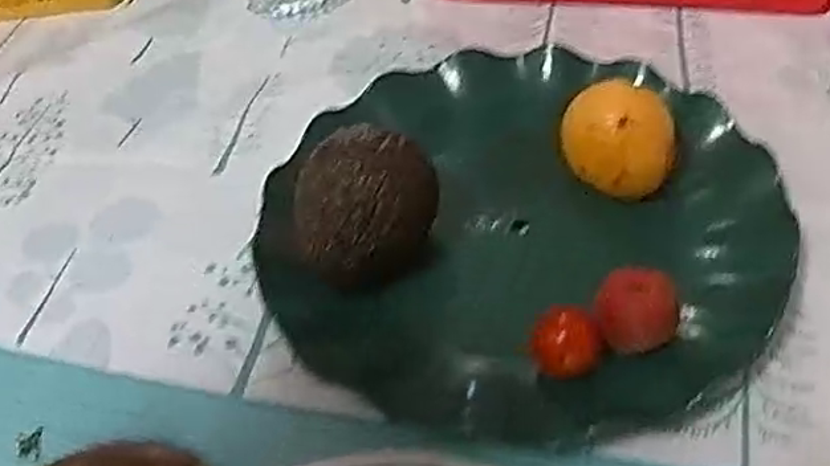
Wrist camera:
Prompt: After rotating the frame by 180°, which direction from the dark brown fruit at x=370, y=187, right or left, would you look to find the red tomato at x=562, y=342?
Response: Left

Prompt: If the dark green scalloped plate at x=436, y=342 rested centered on top of the dark brown fruit at x=370, y=187, would it hide the dark brown fruit at x=370, y=187 from a camera looking straight down?
Response: Yes

Prompt: Which of the two gets the smaller horizontal pixel coordinate, the dark brown fruit at x=370, y=187 or the red tomato at x=562, y=342?
Response: The dark brown fruit

